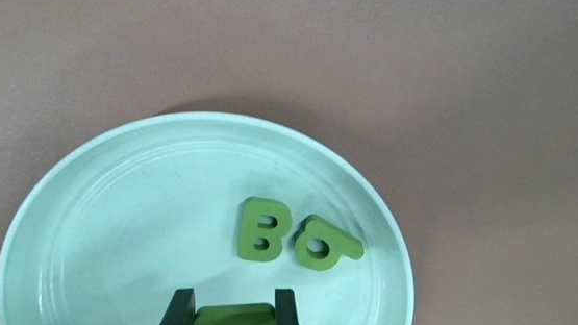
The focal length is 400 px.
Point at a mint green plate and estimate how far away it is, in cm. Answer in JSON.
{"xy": [131, 220], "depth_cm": 20.1}
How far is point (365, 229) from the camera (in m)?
0.196
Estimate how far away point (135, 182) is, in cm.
19.6
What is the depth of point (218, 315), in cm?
15.4
